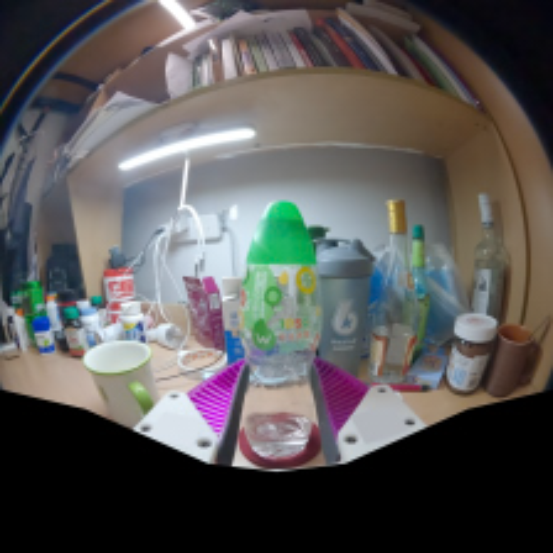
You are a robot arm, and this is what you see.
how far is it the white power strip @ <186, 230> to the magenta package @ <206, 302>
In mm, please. about 318 mm
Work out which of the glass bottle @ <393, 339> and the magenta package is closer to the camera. the glass bottle
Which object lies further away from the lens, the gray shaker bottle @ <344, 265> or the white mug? the gray shaker bottle
